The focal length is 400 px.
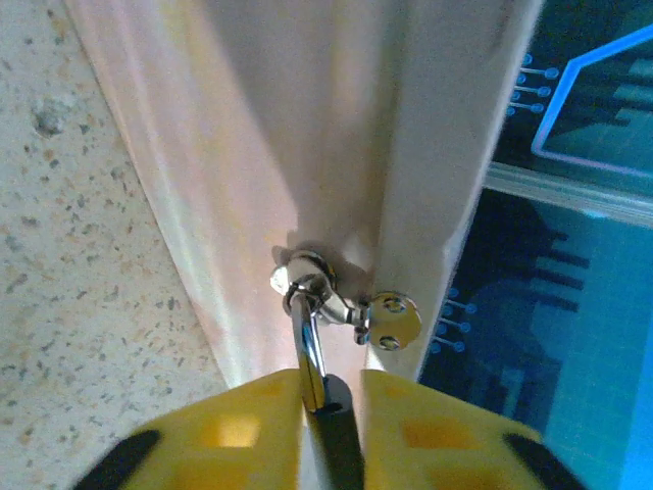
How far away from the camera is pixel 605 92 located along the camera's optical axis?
550mm

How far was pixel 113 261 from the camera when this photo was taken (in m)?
0.11

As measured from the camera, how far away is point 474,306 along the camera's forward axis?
741 mm

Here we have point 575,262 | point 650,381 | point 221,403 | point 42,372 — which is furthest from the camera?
point 575,262

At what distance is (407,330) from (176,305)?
3.39 inches

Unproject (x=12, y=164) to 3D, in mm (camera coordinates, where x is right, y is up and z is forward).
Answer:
(-63, 16, 79)

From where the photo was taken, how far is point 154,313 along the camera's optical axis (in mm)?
131

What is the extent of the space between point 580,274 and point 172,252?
30.91 inches

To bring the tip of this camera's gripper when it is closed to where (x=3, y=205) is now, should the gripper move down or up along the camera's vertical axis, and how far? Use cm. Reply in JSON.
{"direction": "up", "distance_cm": 4.2}

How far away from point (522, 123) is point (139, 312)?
27.69 inches

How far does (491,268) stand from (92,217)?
0.76m

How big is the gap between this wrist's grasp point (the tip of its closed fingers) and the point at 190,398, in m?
0.10

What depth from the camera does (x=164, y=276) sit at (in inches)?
5.13

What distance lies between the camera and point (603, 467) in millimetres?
616

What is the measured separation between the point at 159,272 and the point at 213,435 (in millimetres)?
71

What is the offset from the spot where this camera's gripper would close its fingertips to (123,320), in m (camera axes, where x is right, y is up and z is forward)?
(-0.062, 0.011, 0.026)

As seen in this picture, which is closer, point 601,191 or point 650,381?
point 650,381

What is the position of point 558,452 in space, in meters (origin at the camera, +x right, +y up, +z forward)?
(0.376, -0.337, 0.635)

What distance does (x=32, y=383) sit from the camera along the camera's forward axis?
0.10 meters

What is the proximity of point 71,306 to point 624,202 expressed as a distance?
2.865ft

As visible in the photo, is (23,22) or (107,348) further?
(107,348)

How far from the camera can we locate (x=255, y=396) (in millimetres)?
76

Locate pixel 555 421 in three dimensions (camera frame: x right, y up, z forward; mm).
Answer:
(380, -293, 651)

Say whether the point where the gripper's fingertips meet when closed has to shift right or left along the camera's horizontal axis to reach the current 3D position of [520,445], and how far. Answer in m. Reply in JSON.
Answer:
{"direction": "right", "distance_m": 0.028}

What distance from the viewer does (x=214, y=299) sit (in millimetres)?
138

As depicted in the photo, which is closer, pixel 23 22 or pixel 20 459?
pixel 23 22

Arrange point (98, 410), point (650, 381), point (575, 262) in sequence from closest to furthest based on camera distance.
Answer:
1. point (98, 410)
2. point (650, 381)
3. point (575, 262)
